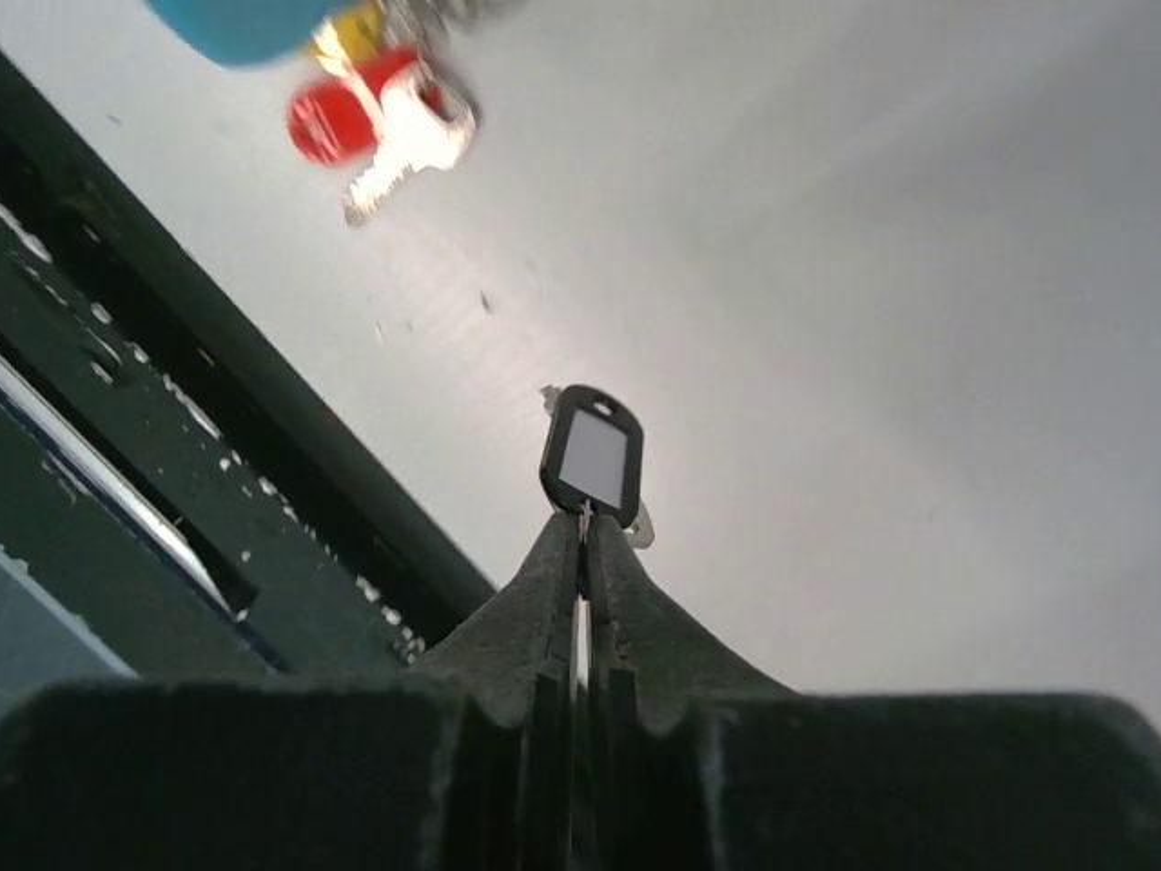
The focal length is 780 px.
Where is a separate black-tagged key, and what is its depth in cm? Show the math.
Location: (592, 461)
Endpoints: (546, 443), (642, 465)
Size in the image = √((642 − 546)² + (465 − 443)²) = 98 px
Actual size ≈ 2.2 cm
Distance = focal length × actual size ÷ size in the image = 780 × 2.2 ÷ 98 = 17.5 cm
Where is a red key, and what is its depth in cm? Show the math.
Location: (336, 109)
Endpoints: (347, 79), (376, 143)
Size in the image = √((376 − 347)² + (143 − 79)²) = 70 px
Actual size ≈ 1.9 cm
Distance = focal length × actual size ÷ size in the image = 780 × 1.9 ÷ 70 = 21.2 cm
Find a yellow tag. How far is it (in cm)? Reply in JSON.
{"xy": [345, 40], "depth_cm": 21.9}
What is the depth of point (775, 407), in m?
0.240
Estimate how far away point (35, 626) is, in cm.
32.7
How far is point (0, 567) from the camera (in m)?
0.316
